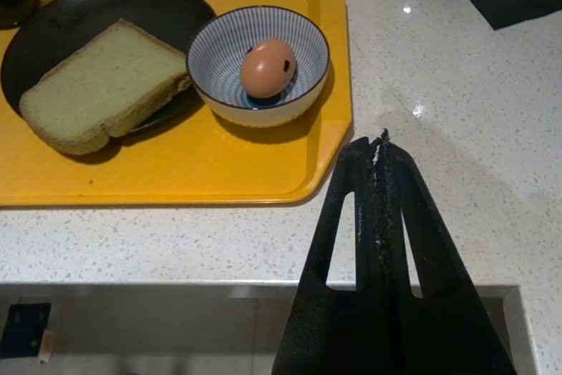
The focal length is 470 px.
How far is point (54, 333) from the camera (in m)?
1.116
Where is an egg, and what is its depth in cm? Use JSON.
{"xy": [267, 68], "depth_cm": 38.2}
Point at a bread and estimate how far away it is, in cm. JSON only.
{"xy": [121, 77], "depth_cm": 40.2}
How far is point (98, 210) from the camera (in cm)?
36.6
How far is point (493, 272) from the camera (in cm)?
33.8
